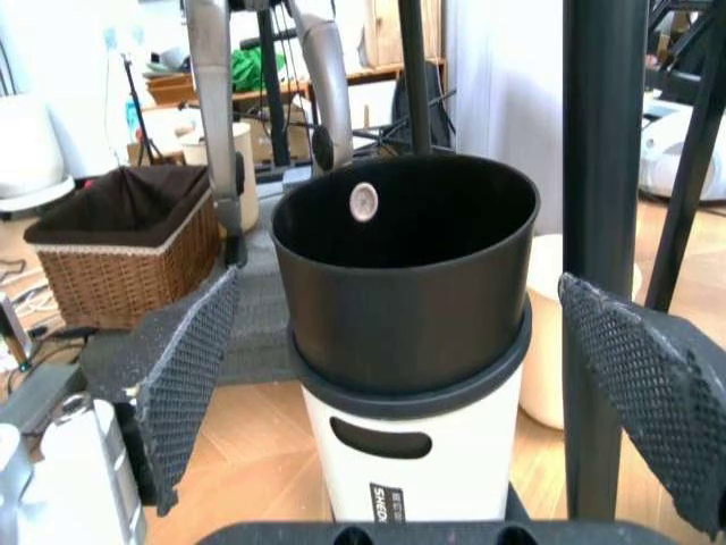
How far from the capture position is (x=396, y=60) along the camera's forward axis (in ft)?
6.976

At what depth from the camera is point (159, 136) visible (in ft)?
6.955

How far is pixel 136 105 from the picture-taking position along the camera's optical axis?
1.869 m

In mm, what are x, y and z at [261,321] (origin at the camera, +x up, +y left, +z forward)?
(-97, 253, 956)

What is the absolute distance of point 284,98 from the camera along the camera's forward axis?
2088 mm

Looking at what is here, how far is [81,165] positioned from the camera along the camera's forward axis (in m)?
2.422

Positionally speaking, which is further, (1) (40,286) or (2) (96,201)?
(1) (40,286)

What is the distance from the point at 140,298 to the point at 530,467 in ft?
3.132

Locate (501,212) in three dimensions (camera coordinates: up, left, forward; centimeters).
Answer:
(4.3, -13.8, 35.1)

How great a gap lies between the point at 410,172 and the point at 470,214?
77 millimetres

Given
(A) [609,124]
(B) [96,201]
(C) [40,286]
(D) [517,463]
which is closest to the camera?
(A) [609,124]

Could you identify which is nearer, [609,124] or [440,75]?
[609,124]

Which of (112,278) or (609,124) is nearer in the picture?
(609,124)

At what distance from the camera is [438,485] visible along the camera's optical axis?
11.99 inches

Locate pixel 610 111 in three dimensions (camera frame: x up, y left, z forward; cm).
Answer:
(8.0, -16.7, 24.1)

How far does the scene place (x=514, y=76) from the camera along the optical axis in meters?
0.898

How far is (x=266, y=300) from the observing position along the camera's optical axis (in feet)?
3.388

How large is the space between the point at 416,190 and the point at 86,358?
984 millimetres

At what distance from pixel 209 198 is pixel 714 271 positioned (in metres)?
1.557

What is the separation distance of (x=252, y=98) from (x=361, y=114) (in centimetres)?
63.5

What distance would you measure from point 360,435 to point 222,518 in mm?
549

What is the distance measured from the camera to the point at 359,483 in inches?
12.38

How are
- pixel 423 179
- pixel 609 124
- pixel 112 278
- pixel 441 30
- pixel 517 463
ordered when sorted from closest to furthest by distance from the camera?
pixel 609 124 < pixel 423 179 < pixel 517 463 < pixel 112 278 < pixel 441 30
